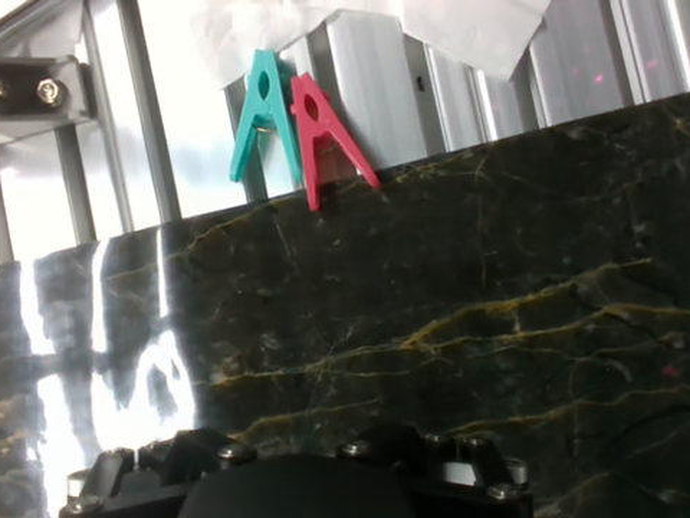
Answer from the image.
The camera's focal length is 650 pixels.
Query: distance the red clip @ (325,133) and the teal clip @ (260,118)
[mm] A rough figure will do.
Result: 29 mm
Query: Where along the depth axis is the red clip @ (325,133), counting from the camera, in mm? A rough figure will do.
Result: 263 mm
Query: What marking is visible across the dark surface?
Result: Irregular golden-brown veins
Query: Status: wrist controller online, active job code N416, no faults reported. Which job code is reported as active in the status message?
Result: The active job code is N416.
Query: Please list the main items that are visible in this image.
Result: The image shows two clothespins, a dark veined surface, a ridged metallic surface, a pale translucent sheet and part of a black gripper.
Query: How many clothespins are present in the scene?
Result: Two clothespins
